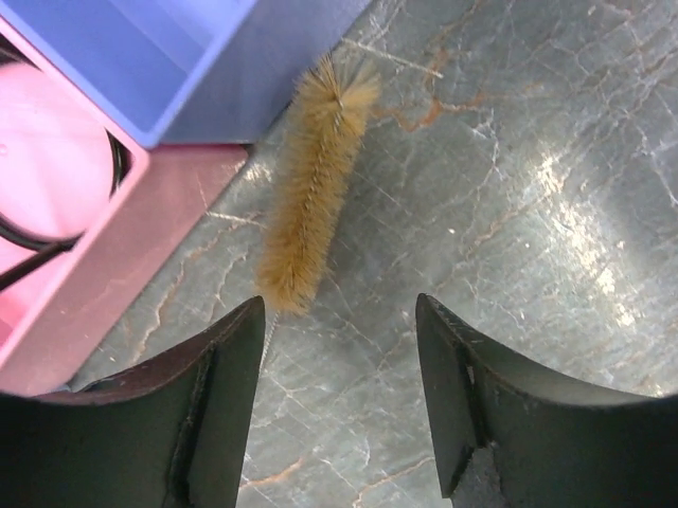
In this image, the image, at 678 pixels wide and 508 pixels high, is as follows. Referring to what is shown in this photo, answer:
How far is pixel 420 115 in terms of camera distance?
0.503ft

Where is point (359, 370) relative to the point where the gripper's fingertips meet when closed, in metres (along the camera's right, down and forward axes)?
(0.008, 0.032, 0.034)

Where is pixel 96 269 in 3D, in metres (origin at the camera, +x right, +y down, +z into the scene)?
(-0.073, 0.004, 0.122)

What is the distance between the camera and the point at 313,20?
11.7 cm

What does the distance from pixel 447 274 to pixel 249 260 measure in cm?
8.3

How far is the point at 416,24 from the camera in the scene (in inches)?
5.75

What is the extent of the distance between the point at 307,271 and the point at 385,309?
3.9cm

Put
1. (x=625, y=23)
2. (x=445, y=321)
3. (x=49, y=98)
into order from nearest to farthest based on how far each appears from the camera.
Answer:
(x=445, y=321)
(x=625, y=23)
(x=49, y=98)

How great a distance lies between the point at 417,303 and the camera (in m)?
0.150

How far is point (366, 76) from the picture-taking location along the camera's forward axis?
0.153 m

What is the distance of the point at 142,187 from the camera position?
104mm

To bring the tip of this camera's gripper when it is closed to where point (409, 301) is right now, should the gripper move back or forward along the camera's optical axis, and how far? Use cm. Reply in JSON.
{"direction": "forward", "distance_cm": 2.3}

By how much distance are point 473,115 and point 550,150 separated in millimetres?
31

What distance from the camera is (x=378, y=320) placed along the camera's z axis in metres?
0.176

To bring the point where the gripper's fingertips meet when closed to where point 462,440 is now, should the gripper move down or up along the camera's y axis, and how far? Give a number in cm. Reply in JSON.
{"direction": "down", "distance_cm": 2.3}

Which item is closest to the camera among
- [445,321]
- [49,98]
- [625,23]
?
[445,321]

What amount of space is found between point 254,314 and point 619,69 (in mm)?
148

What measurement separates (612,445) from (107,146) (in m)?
0.188

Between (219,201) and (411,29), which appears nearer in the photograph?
(411,29)

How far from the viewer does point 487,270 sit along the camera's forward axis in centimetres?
16.4

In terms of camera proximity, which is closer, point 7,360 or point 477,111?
point 7,360

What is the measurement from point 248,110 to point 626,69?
128 mm

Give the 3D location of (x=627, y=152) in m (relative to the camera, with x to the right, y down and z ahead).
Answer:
(0.101, -0.037, 0.147)

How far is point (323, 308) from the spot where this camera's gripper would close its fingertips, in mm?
30

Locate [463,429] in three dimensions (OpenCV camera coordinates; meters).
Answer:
(0.026, 0.038, 0.091)

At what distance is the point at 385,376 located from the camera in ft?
0.598
